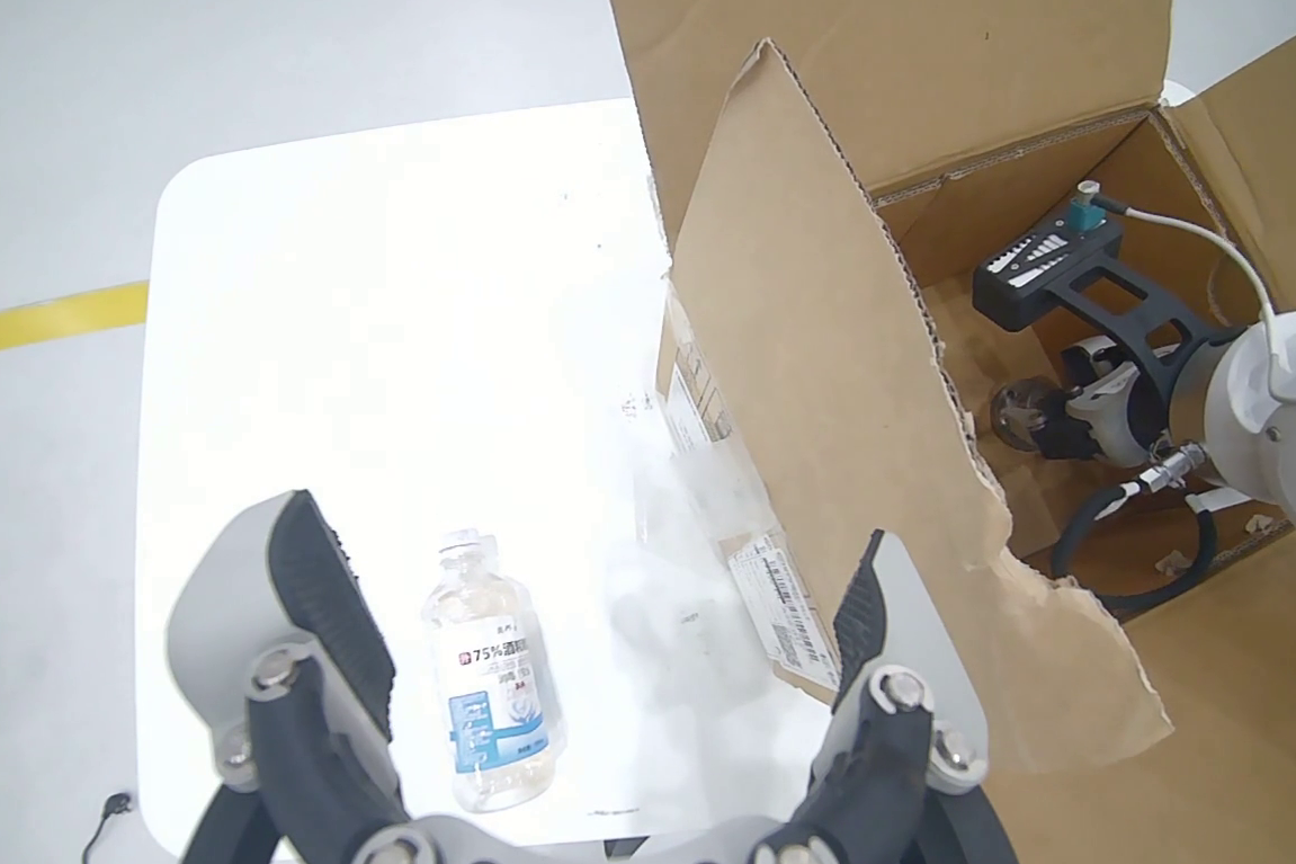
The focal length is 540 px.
- How long does the bottle @ x=482, y=655 measure from end to end in centimetres?
- 17.7 centimetres
- In three-dimensional space, how far apart are the cardboard box @ x=983, y=64 and the bottle @ x=482, y=655 in centimetres?
- 41.9 centimetres
- Ignore everything else; how wide is the bottle @ x=482, y=655 in centimetres?
- 6.2 centimetres
